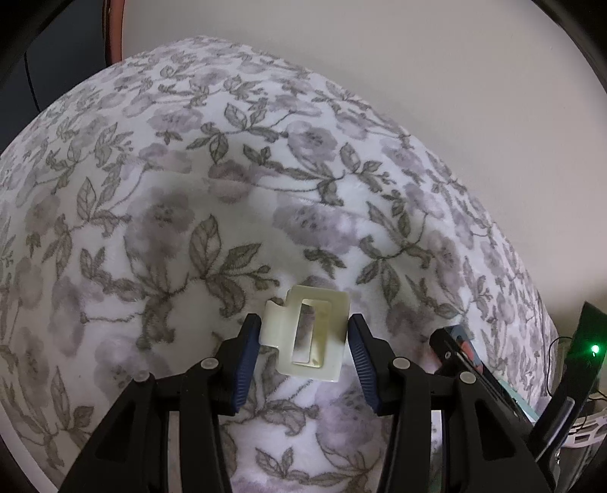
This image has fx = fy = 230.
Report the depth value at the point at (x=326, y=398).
Approx. 14.9cm
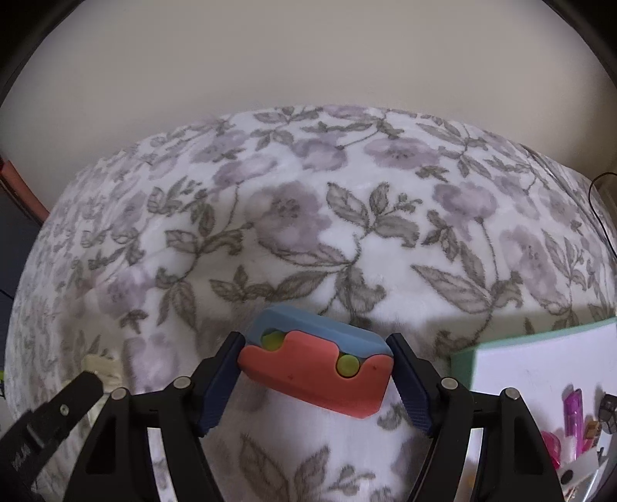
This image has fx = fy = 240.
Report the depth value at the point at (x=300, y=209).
Approx. 17.9cm
